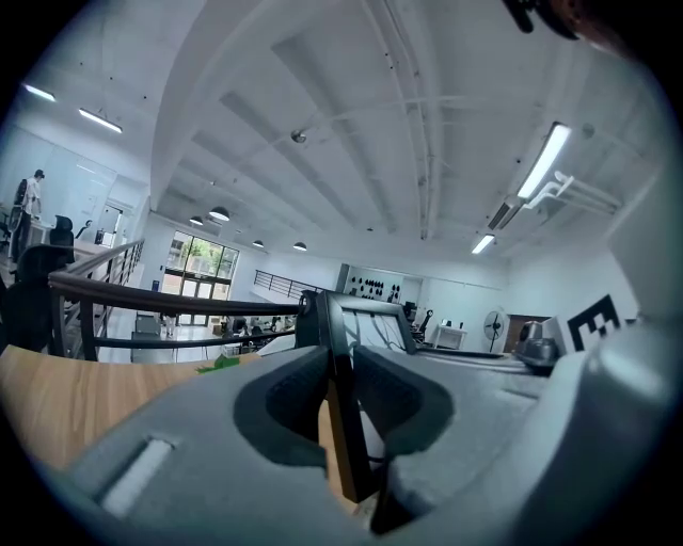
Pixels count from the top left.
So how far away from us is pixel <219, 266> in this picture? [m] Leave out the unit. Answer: 6.601
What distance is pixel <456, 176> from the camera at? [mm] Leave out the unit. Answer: 2244
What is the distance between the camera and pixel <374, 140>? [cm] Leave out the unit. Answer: 222.8
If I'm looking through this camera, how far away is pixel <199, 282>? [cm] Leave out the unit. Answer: 599.8
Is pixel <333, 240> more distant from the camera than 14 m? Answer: no
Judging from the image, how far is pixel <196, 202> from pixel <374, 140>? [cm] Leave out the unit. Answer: 679.5
